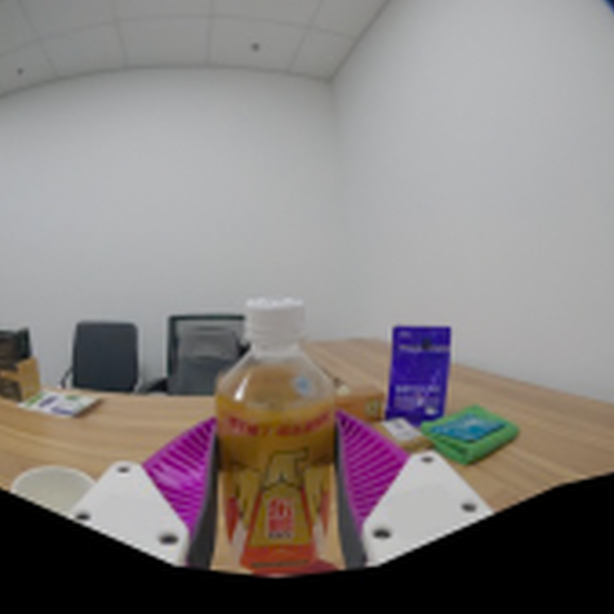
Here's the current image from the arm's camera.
What depth would a depth sensor at the camera report for pixel column 459, row 78 (feet)? Leave out the unit.
2.7
Find the real distance, not the image one, between the purple box at column 419, row 372 and pixel column 252, row 45. In feet, please. Leave out the unit.
6.7
Find the distance between the purple box at column 419, row 372 and the camera. In feet, please. Leave out the unit.
1.9
Which is further into the scene, pixel column 121, row 488 or pixel column 361, row 314?
pixel column 361, row 314
